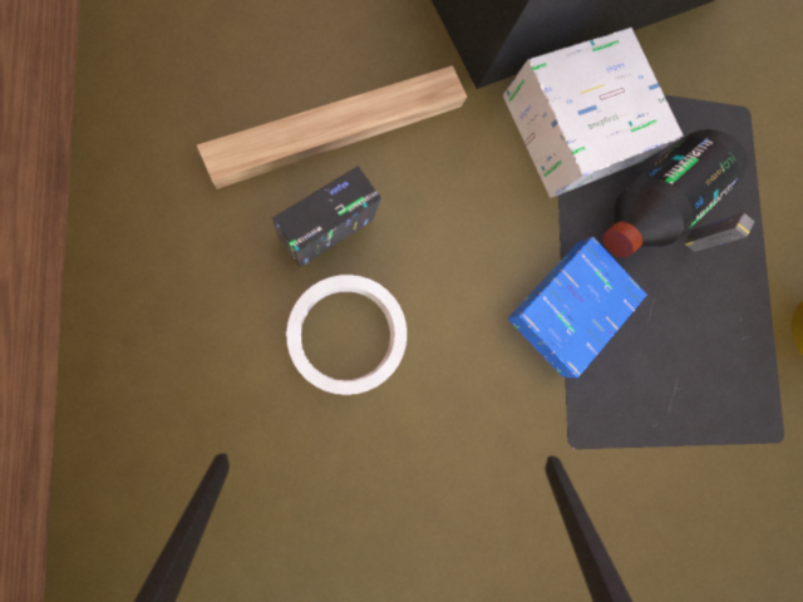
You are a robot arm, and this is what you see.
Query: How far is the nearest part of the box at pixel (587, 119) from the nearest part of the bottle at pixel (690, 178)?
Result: approximately 0.2 inches
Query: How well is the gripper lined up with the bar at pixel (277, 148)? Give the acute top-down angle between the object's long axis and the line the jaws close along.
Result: approximately 26 deg
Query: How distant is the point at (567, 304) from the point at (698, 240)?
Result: approximately 6.6 inches
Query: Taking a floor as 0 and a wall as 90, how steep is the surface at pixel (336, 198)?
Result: approximately 0 deg
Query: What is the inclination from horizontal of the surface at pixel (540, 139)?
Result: approximately 90 deg
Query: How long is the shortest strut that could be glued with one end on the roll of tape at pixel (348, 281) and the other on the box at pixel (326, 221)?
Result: approximately 0.9 inches
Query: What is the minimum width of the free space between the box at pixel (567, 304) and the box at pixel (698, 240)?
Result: approximately 3.6 inches
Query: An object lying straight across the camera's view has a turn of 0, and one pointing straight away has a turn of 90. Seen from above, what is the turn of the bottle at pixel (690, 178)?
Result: approximately 40 deg
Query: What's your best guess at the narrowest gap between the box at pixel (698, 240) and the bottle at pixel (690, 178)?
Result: approximately 0.7 inches
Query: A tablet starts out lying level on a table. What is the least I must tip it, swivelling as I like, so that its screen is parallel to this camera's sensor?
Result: approximately 13 deg
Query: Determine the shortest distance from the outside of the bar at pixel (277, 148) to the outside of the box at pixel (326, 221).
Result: approximately 1.7 inches
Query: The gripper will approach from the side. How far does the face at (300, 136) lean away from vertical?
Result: approximately 90 deg
